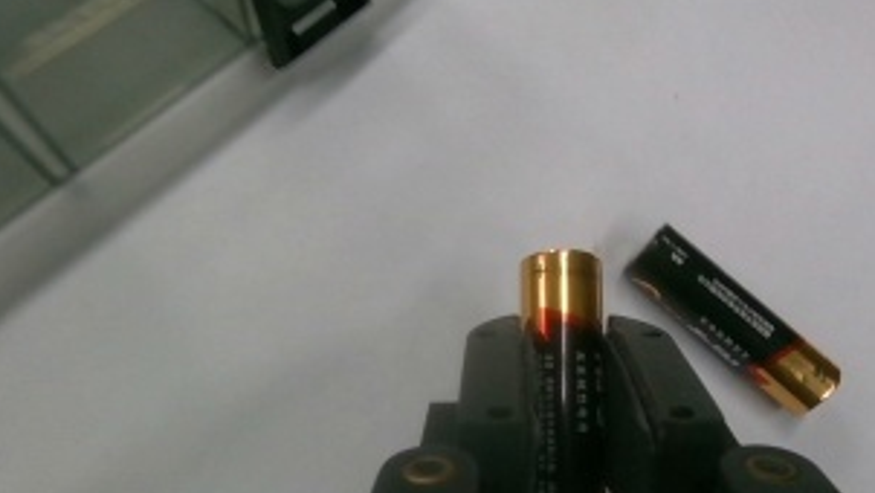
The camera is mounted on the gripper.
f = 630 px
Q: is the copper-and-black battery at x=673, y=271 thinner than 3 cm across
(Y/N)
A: Y
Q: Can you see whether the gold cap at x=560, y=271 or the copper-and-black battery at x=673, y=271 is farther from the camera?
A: Probably the copper-and-black battery.
